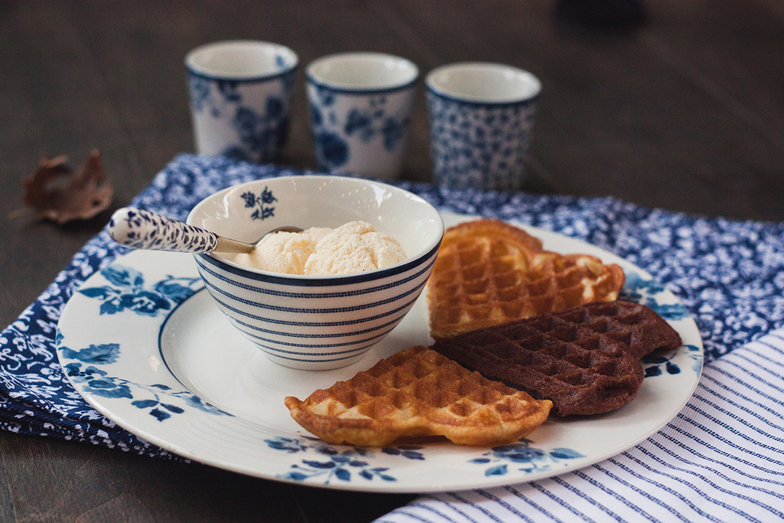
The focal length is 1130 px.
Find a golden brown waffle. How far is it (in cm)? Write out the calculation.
Pixel: (419, 405)
Edge pixels: (285, 403), (551, 405)
Apparent size = √((551 - 285)² + (405 - 403)²) = 266 px
Physical size ≈ 9.3 cm
Depth = focal length · physical size / apparent size = 1130 · 9.3 / 266 = 39.5 cm
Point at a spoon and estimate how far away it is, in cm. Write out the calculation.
Pixel: (172, 234)
Edge pixels: (109, 226), (300, 231)
Apparent size = √((300 - 109)² + (231 - 226)²) = 191 px
Physical size ≈ 6.4 cm
Depth = focal length · physical size / apparent size = 1130 · 6.4 / 191 = 37.9 cm
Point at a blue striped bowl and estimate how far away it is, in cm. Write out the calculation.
Pixel: (317, 299)
Edge pixels: (199, 271), (434, 259)
Apparent size = √((434 - 199)² + (271 - 259)²) = 235 px
Physical size ≈ 8.7 cm
Depth = focal length · physical size / apparent size = 1130 · 8.7 / 235 = 41.8 cm
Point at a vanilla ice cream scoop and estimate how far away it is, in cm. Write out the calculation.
Pixel: (326, 251)
Edge pixels: (234, 259), (401, 248)
Apparent size = √((401 - 234)² + (259 - 248)²) = 167 px
Physical size ≈ 6.4 cm
Depth = focal length · physical size / apparent size = 1130 · 6.4 / 167 = 43.3 cm
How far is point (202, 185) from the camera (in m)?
0.621
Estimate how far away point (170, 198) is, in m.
0.600
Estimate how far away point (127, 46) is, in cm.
87.8
